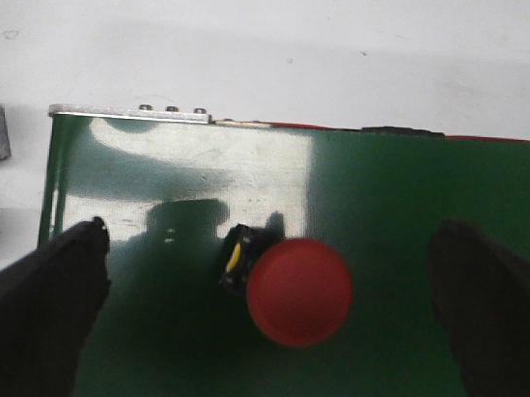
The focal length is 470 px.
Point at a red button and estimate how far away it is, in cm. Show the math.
Pixel: (298, 286)
Edge pixels: (247, 292), (350, 292)
Apparent span = 350 - 247 = 103 px
Real span: about 4.1 cm
Depth = focal length * real span / apparent span = 470 * 4.1 / 103 = 18.7 cm
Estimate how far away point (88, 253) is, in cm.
10.6
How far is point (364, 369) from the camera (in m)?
0.238
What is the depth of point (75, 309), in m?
0.099
